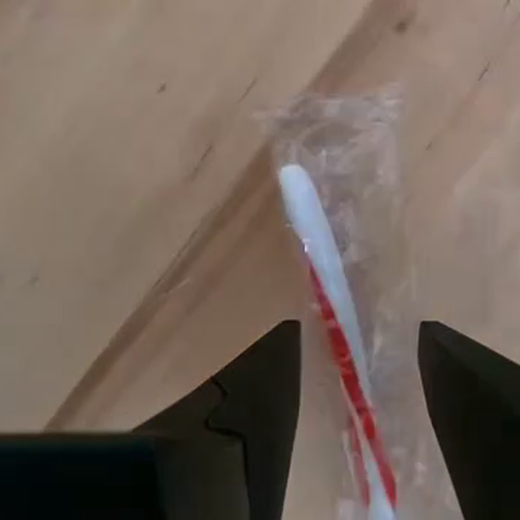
estimated depth of the wrapped red-and-white toothbrush located at <324, 275> (centimetres): 11.4
sideways and up-down gripper shift to the wrapped red-and-white toothbrush located at <324, 275> (centimetres): left 0.9; up 1.4
